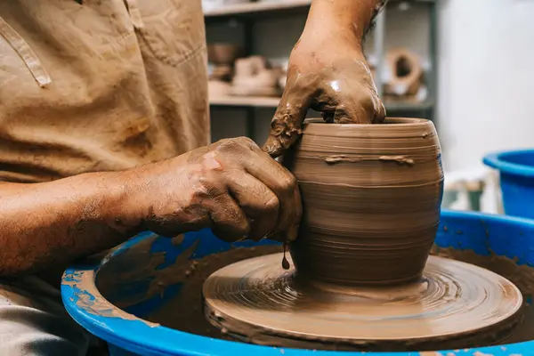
What depth would a depth sensor at the camera report for the clay pot seen at 367,200? (Unit: inches)
=> It's 34.1 inches away.
what is distance of the pottery wheel seen at 360,310 to the camera
(Unit: inches)
=> 34.1 inches.
how far away is the surface at 275,137 from the camera in this shot
(Unit: inches)
=> Depth: 35.7 inches.
I want to know how far the surface at 319,14 is from the camera. (Unit: inches)
=> Maybe 39.0 inches.
Is the surface at 133,261 less than 57 inches out from the lens? Yes or no?
=> Yes.
What depth would a depth sensor at the camera report for the surface at 307,251? (Unit: inches)
=> Looks like 35.9 inches.
